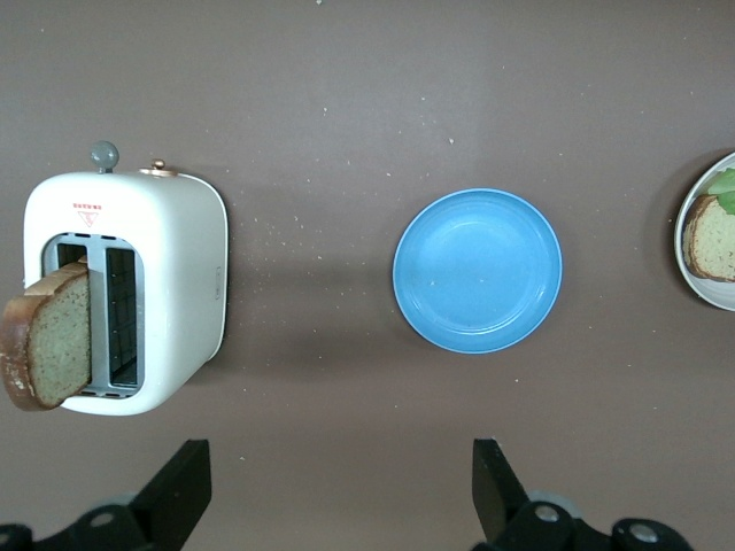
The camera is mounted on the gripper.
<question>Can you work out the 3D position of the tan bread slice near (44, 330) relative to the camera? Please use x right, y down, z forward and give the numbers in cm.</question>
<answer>-24.8, 3.8, 33.5</answer>
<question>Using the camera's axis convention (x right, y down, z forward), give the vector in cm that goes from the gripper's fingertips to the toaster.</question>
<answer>-17.7, -10.8, 21.0</answer>
